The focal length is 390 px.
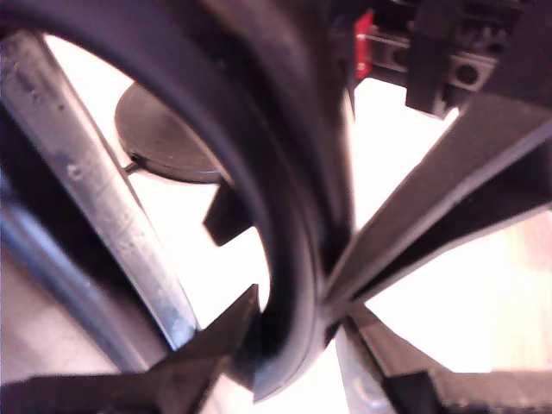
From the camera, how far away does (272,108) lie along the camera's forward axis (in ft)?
0.28

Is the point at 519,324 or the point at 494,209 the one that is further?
the point at 519,324

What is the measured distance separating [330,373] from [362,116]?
24.0 centimetres

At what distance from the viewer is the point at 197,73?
81 mm

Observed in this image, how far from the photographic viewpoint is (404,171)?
337 mm

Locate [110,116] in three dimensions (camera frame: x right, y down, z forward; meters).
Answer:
(-0.151, -0.085, 0.340)

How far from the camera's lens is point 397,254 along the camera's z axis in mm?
82

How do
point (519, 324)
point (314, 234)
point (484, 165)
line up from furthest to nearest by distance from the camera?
point (519, 324) > point (314, 234) > point (484, 165)

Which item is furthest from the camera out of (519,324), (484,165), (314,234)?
(519,324)

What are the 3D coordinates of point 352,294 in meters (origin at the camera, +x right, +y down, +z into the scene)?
(0.016, 0.019, 0.093)

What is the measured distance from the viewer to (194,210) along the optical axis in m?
0.29

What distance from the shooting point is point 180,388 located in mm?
64

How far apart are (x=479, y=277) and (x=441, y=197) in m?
0.24

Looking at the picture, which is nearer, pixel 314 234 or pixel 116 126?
pixel 314 234

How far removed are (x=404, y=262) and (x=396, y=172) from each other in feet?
0.86

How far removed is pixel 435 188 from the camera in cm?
7.3

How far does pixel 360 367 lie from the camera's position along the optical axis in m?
0.09

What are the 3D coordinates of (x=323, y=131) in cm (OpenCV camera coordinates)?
(0.9, -1.9, 8.8)

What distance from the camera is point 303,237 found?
0.10 m

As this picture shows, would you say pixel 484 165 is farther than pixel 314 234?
No

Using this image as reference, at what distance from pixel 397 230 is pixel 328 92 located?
0.03 m

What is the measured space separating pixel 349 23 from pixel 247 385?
109 millimetres

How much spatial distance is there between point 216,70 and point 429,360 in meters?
0.07
